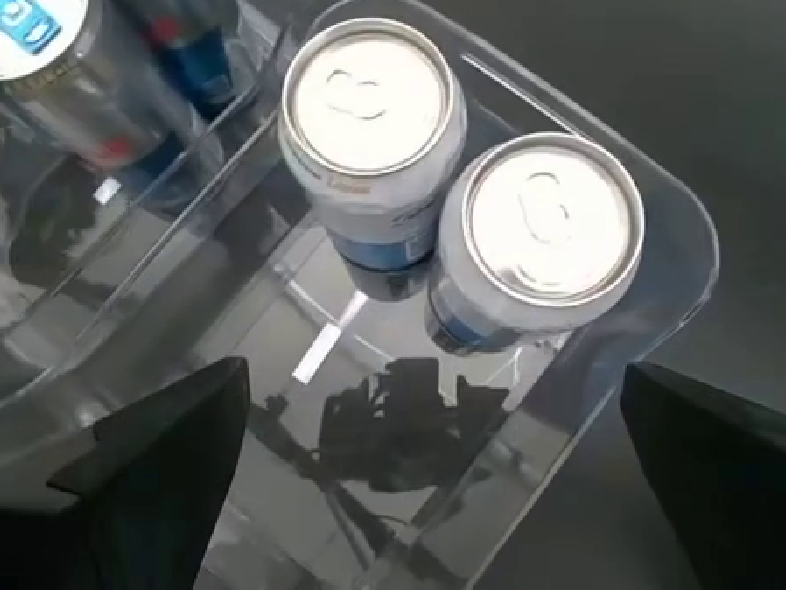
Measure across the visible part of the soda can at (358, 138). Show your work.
True size: about 5.9 cm
Endpoints: (280, 116), (455, 166)
Size in pixels = sqrt((455 - 280)^2 + (166 - 116)^2) = 182 px
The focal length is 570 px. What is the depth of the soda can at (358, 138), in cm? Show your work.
Distance = focal length * true size / size in pixels = 570 * 5.9 / 182 = 18.5 cm
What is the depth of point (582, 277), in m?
0.17
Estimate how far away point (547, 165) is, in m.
0.18
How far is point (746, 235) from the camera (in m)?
0.30
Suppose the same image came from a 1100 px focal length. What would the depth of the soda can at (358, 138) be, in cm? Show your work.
Distance = focal length * true size / size in pixels = 1100 * 5.9 / 182 = 35.7 cm
